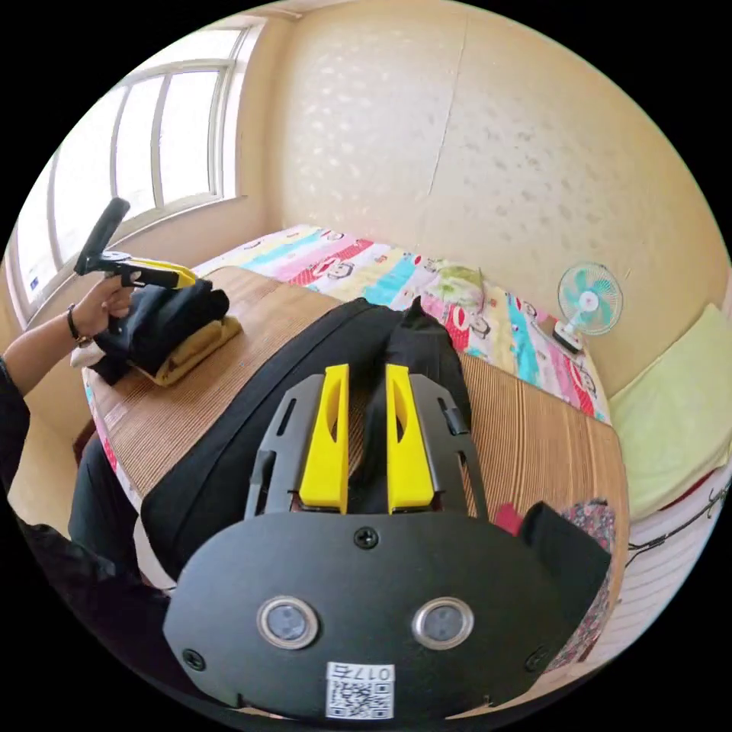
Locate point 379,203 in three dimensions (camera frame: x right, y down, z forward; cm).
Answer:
(8.6, -94.8, 95.7)

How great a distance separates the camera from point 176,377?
369mm

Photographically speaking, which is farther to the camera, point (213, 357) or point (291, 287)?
point (291, 287)

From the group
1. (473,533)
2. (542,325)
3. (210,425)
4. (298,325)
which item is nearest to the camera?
(473,533)

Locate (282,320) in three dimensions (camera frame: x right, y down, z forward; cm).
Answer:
(-22.4, -15.0, 55.1)

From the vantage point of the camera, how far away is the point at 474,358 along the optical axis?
1.811 feet

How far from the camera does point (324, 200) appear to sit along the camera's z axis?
1.05 metres

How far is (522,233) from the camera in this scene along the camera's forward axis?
718mm

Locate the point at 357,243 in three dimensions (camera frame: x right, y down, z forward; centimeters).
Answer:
(-3.2, -72.2, 104.2)

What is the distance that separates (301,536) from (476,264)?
4.126 ft

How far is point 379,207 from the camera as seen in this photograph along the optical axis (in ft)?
3.18

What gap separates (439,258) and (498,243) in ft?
1.08

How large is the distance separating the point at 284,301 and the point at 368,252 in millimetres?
603

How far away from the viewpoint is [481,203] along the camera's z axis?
0.73 m

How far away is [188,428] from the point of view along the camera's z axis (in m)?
0.32

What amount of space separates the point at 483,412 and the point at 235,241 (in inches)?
66.93

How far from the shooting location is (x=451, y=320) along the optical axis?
0.66 m

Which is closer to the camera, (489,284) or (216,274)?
(216,274)

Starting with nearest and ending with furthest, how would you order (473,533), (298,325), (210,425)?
1. (473,533)
2. (210,425)
3. (298,325)

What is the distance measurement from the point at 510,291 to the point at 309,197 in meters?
1.35

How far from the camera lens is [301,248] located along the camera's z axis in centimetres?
92.4

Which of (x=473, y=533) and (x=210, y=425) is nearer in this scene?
(x=473, y=533)

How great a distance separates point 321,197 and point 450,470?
1528mm
